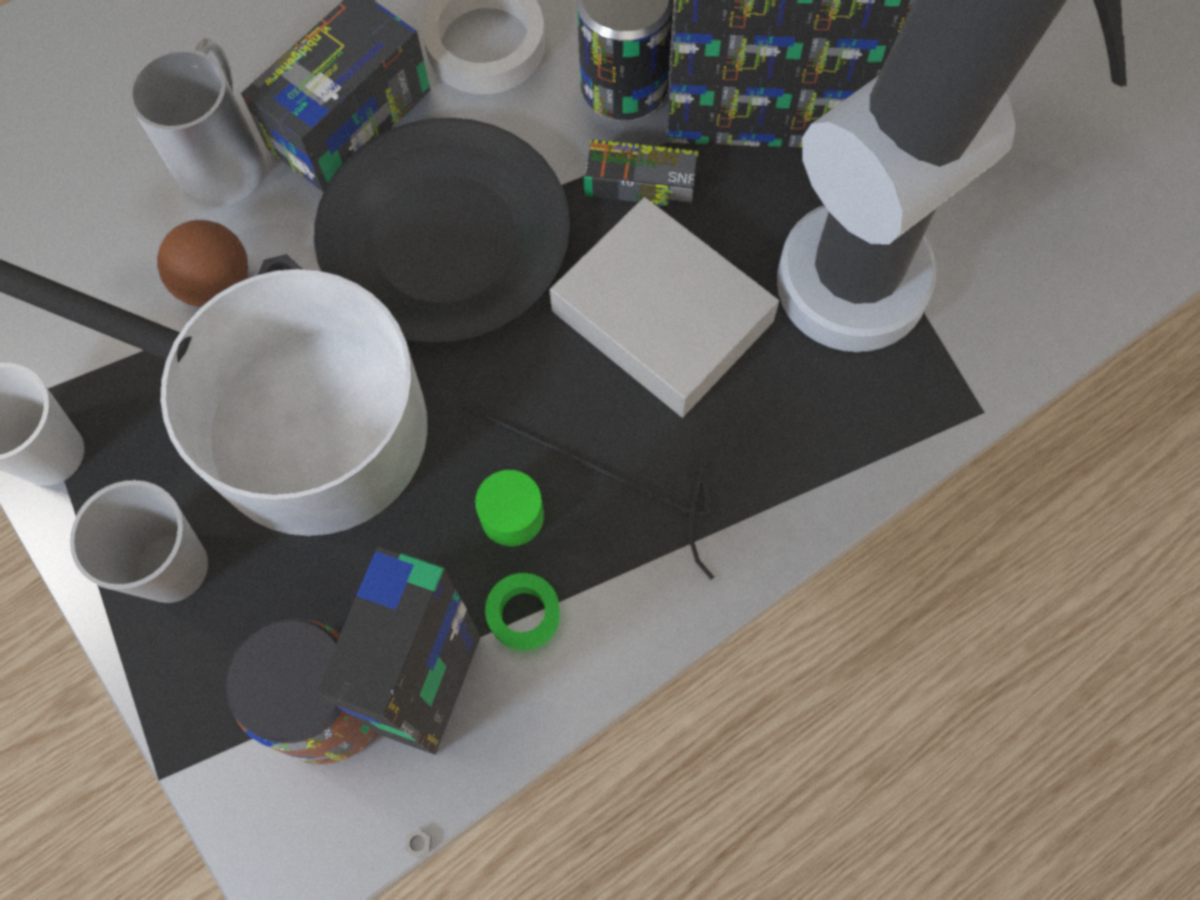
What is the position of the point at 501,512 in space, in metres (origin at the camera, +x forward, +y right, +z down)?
(0.854, -0.069, 0.044)

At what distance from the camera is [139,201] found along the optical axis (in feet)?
3.238

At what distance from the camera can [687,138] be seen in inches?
39.07

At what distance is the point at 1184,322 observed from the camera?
174.2 centimetres

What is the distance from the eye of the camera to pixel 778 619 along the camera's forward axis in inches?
63.05

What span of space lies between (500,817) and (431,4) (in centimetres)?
97.4

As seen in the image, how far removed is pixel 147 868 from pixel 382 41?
1.081 metres

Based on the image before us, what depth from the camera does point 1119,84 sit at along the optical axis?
0.906m

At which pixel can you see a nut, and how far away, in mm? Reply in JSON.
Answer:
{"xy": [412, 837], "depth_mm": 808}

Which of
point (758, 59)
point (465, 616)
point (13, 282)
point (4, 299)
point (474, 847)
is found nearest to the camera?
point (465, 616)

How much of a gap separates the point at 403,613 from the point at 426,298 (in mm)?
351

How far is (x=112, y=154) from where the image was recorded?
3.289ft

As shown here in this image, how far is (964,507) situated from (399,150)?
0.993 metres

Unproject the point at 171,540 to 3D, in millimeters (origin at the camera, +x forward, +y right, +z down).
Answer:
(883, -312, 66)

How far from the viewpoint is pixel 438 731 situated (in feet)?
2.674

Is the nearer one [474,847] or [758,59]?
[758,59]

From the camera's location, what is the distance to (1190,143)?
993 millimetres

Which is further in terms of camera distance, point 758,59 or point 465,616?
point 758,59
